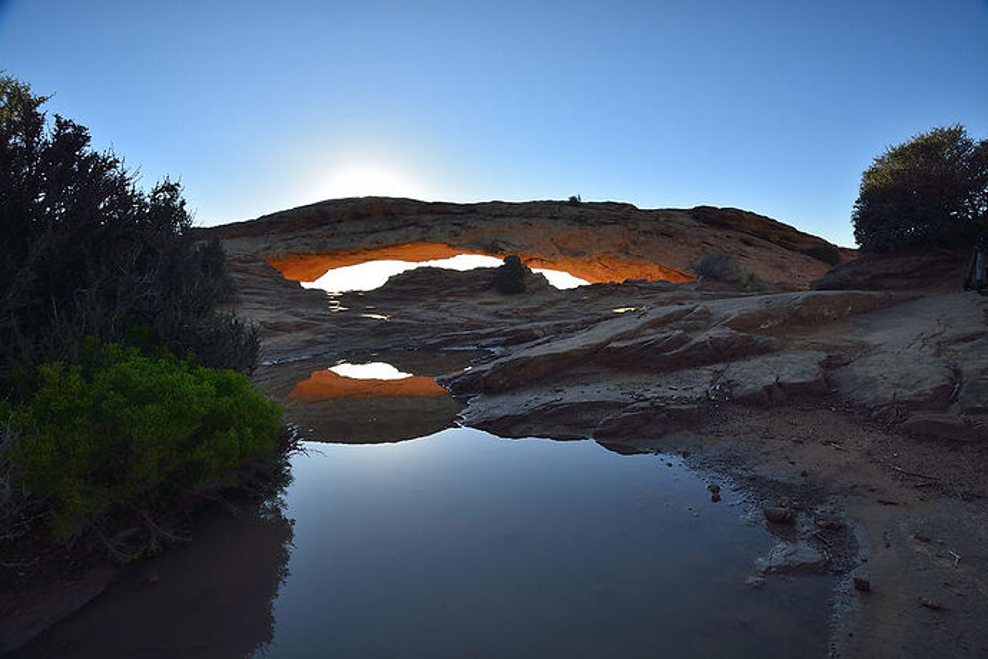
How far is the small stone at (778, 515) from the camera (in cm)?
484.8
